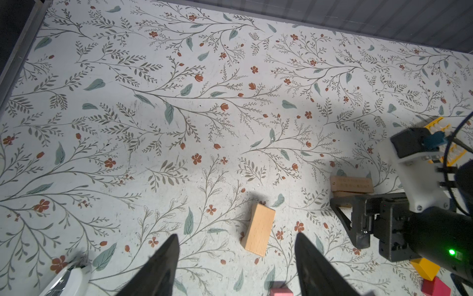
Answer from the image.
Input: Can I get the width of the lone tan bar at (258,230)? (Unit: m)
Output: 0.033 m
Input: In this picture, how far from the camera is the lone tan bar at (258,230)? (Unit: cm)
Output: 23.3 cm
